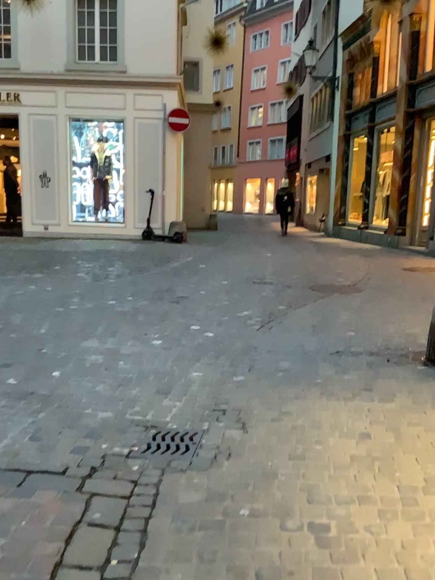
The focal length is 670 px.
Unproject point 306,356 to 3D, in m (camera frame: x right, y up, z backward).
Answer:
(0.64, -0.48, -4.76)

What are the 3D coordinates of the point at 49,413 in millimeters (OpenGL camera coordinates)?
(-906, -668, -3592)

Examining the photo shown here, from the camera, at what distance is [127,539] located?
237cm

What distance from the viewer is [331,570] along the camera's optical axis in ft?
7.08

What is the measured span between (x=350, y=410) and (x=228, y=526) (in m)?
1.41

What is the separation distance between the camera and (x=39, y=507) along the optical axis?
256cm

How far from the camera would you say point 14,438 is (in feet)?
10.6

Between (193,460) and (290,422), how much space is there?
0.67 m

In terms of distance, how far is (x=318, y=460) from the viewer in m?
3.01

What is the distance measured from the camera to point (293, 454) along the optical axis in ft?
10.1

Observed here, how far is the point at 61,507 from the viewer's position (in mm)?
2586

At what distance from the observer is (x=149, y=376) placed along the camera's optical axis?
4.33 meters

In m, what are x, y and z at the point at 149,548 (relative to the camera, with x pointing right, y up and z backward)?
(-0.24, -0.90, -2.31)

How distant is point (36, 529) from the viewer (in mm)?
2406
